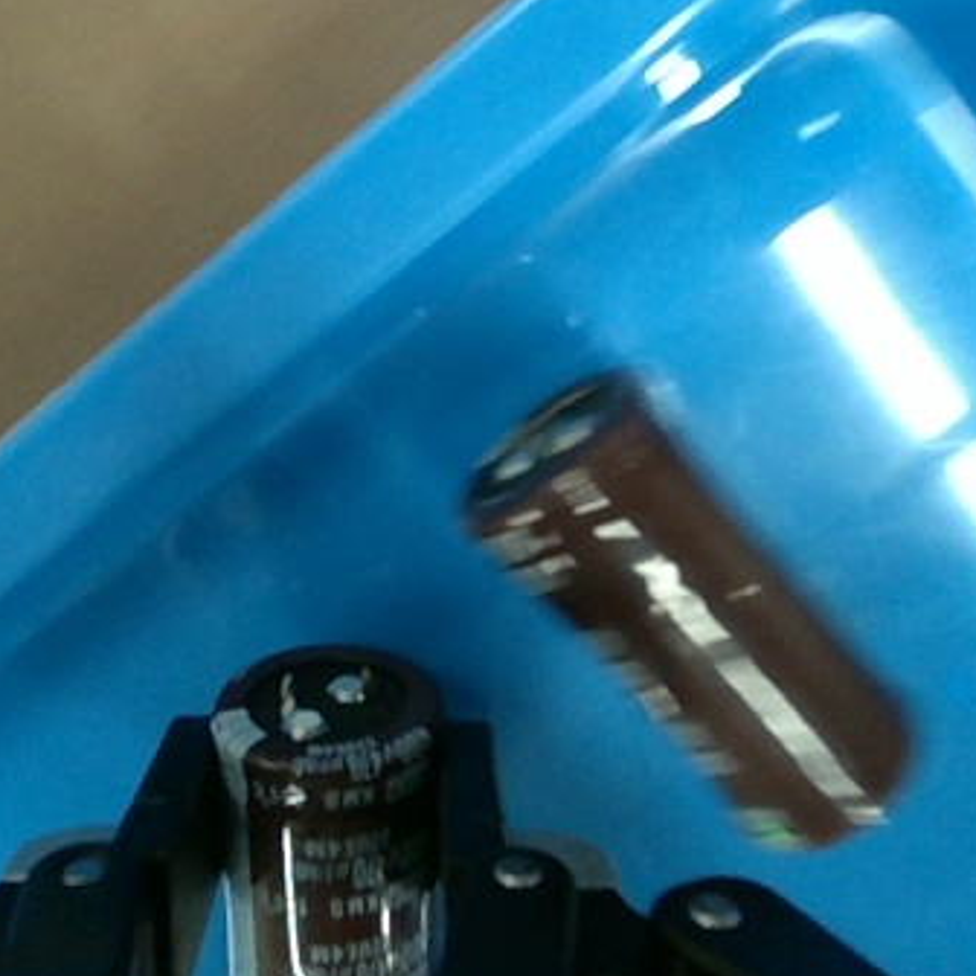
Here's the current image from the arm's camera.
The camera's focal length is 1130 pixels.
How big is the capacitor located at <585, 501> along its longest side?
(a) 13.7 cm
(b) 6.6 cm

b

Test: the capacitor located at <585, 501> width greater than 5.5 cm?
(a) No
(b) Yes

a

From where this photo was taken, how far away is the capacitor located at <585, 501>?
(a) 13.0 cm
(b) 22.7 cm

a

